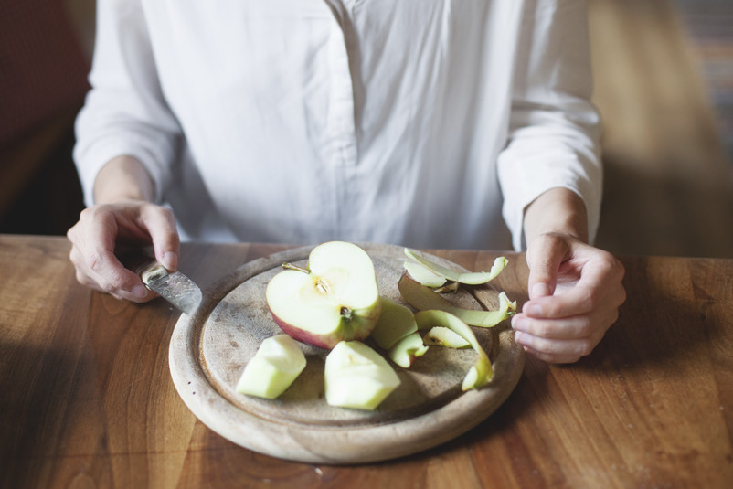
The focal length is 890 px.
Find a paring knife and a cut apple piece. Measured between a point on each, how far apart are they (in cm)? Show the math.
Paring knife: pixel (166, 282), depth ~ 67.0 cm
Cut apple piece: pixel (326, 296), depth ~ 62.3 cm
Offset in the image plane ~ 12.2 cm
Depth offset = 67.0 - 62.3 = 4.7 cm
Distance = sqrt(offset in the image plane**2 + depth offset**2) = sqrt(12.2**2 + 4.7**2) = 13.1 cm
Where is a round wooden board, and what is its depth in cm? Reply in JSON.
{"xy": [303, 403], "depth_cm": 57.7}
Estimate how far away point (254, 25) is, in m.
0.768
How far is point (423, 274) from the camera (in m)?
0.682
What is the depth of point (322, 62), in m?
0.773
